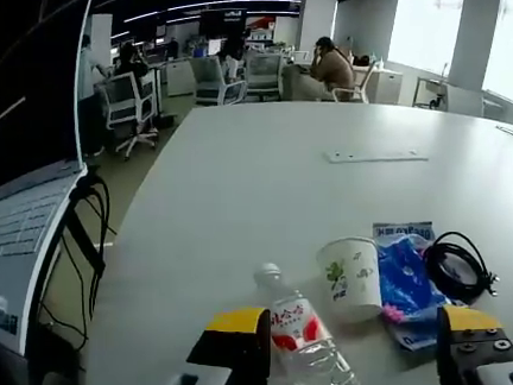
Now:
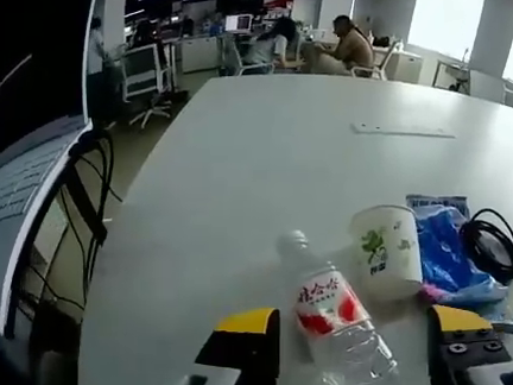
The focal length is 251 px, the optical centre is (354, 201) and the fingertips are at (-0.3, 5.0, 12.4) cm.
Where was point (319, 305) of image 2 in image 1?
[288, 327]
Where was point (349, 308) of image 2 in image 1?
[312, 329]
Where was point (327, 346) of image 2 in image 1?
[295, 361]
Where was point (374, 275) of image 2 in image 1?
[336, 300]
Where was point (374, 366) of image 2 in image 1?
[333, 378]
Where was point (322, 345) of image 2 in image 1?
[291, 360]
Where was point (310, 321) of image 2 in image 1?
[280, 340]
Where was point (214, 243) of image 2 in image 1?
[199, 272]
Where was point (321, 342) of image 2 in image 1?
[290, 358]
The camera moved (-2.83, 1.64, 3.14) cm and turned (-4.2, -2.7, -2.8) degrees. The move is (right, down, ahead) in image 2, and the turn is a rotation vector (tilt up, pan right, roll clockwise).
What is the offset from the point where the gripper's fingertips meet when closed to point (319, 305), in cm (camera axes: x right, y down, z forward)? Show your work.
In image 1: (288, 327)
Lens distortion: too large to triangulate
Depth ~ 16.8 cm
Right of the camera ~ -2.5 cm
Down from the camera ~ 7.5 cm
From the fingertips = (right, down, depth) - fingertips = (-2.5, 7.5, 16.8) - (-0.3, 5.0, 12.4) = (-2.2, 2.5, 4.4) cm
Is that point where the fingertips would close? no
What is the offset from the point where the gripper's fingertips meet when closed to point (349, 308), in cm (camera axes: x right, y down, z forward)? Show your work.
In image 1: (312, 329)
Lens distortion: too large to triangulate
Depth ~ 17.0 cm
Right of the camera ~ -0.3 cm
Down from the camera ~ 7.8 cm
From the fingertips = (right, down, depth) - fingertips = (-0.3, 7.8, 17.0) - (-0.3, 5.0, 12.4) = (0.0, 2.8, 4.6) cm
Is that point where the fingertips would close? no
